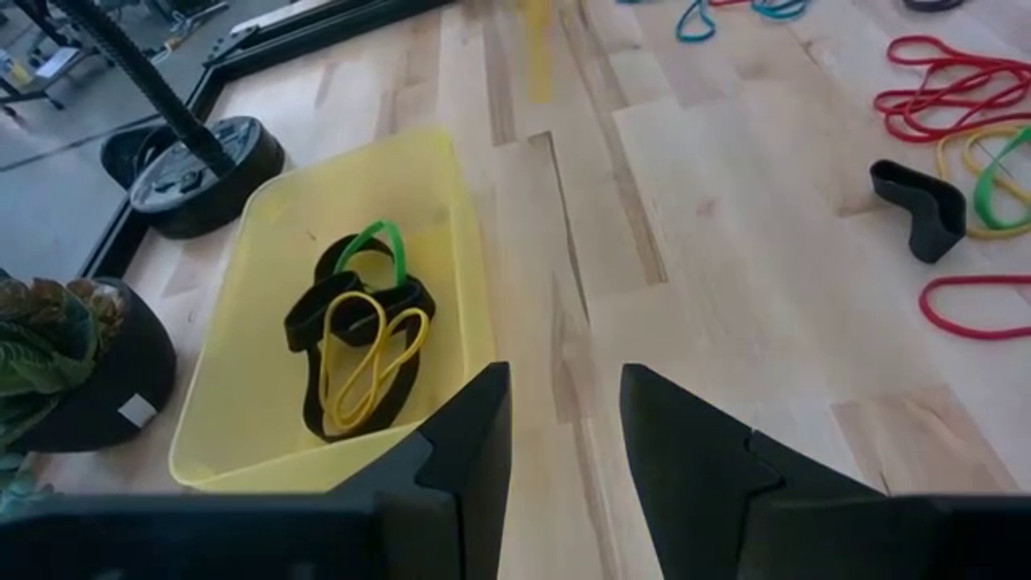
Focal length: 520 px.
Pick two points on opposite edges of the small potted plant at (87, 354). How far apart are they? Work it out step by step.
Real size ≈ 9.3 cm
Endpoints: (87, 281), (87, 450)
Size in pixels = 450 - 281 = 169 px
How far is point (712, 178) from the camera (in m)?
0.298
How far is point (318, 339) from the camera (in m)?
0.285
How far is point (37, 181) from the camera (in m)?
2.833
